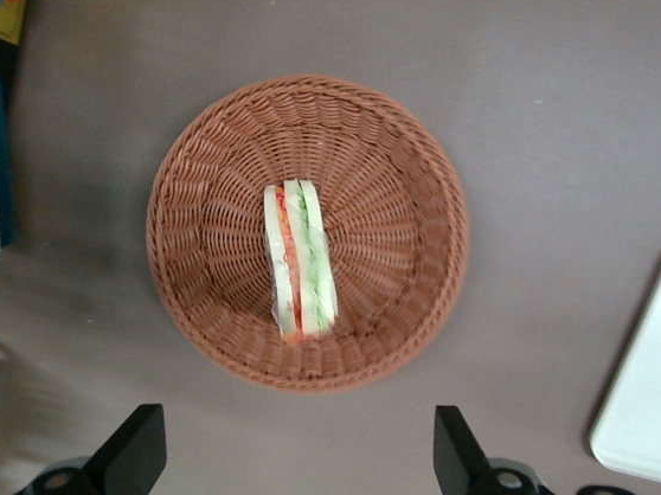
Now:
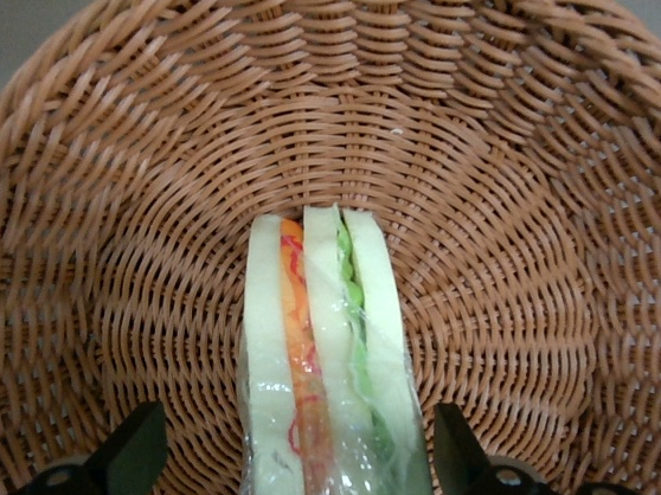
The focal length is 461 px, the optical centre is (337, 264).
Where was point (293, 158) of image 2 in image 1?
[278, 159]
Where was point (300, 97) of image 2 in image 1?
[278, 133]
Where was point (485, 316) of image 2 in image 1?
[364, 218]
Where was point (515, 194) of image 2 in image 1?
[373, 165]
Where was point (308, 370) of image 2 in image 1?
[288, 238]
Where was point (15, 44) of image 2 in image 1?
[154, 121]
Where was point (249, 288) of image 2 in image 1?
[266, 214]
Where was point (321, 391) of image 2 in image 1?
[294, 245]
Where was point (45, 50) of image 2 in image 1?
[183, 135]
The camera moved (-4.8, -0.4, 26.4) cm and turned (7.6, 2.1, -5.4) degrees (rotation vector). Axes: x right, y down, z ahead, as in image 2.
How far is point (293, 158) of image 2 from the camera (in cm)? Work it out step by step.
Match in image 1: (278, 159)
Lens distortion: small
With the camera's turn undone = (278, 159) rotated by (-7.6, -2.1, 5.4) degrees = (269, 216)
Disparity in y = 216 - 158 = 58 px
Pixels from centre = 216 - 264 = -48 px
Depth = (focal length * move down - pixels from centre * move ahead) / disparity = (461 * (-0.4) - (-48) * 26.4) / 58 = (-184.4 - (-1267.2)) / 58 = 1082.8 / 58 = 18.7 cm
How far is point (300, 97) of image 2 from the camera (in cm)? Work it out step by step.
Match in image 1: (278, 133)
Lens distortion: small
With the camera's turn undone = (278, 133) rotated by (-7.6, -2.1, 5.4) degrees = (272, 191)
Disparity in y = 191 - 97 = 94 px
Pixels from centre = 191 - 264 = -73 px
Depth = (focal length * move down - pixels from centre * move ahead) / disparity = (461 * (-0.4) - (-73) * 26.4) / 94 = (-184.4 - (-1927.2)) / 94 = 1742.8 / 94 = 18.5 cm
